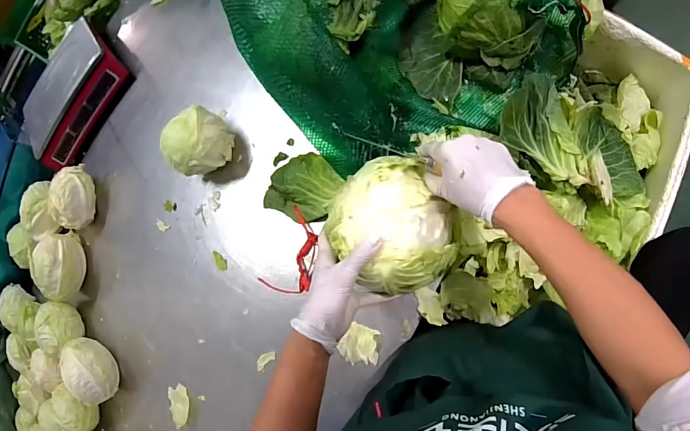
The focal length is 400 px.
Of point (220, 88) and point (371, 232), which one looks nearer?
point (371, 232)

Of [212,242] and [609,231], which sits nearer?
[609,231]

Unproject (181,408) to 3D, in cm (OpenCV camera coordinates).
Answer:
(-31.3, 34.3, 63.4)

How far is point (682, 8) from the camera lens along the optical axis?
4.746 feet

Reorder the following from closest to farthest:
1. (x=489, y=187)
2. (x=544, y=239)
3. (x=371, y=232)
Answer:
(x=544, y=239) → (x=489, y=187) → (x=371, y=232)

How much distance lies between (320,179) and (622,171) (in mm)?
532

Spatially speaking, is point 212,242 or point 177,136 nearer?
point 177,136

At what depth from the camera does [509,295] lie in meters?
0.60

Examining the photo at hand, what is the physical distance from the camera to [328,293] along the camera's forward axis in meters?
0.42

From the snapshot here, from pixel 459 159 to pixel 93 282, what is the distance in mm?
796

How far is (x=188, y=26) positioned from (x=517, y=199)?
781 mm

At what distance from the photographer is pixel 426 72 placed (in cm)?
58.1

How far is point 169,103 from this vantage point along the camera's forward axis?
0.74m

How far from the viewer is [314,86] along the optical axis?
1.644ft

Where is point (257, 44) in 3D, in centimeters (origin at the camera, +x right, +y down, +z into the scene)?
(-12.2, -22.3, 49.2)

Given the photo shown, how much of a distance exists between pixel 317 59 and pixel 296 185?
0.697ft

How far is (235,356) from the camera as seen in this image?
623 millimetres

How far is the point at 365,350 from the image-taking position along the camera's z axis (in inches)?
21.85

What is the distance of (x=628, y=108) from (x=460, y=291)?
1.850 ft

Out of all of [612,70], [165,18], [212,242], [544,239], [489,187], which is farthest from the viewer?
[165,18]

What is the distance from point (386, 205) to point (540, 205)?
0.535ft

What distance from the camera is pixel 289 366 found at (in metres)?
0.39

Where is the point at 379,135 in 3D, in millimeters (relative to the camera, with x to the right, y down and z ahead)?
(46, -111, 550)
